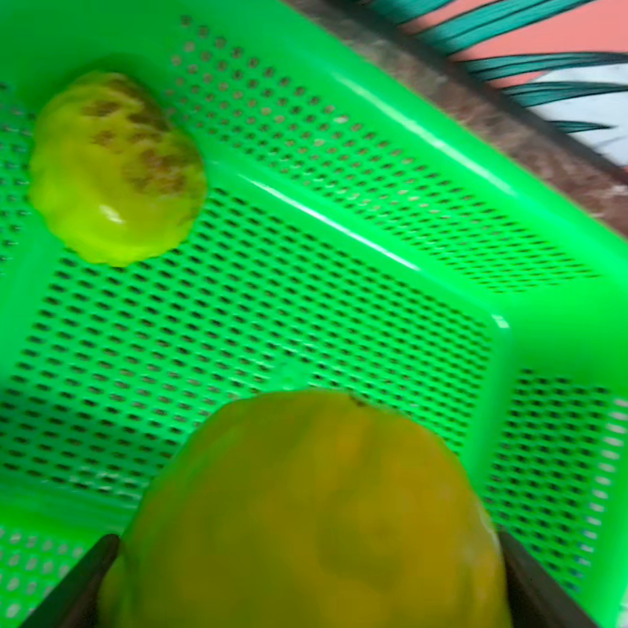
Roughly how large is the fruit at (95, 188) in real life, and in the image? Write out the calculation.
True size ≈ 6.1 cm
Edges: (51, 229), (168, 124)
Size in the image = √((168 - 51)² + (229 - 124)²) = 157 px
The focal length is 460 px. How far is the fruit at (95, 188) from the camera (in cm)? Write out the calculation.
Depth = focal length × true size / size in the image = 460 × 6.1 / 157 = 17.9 cm
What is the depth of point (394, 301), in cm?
29.8
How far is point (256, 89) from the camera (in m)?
0.20
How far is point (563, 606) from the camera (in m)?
0.07
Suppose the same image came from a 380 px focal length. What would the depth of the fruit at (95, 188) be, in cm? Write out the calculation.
Depth = focal length × true size / size in the image = 380 × 6.1 / 157 = 14.8 cm
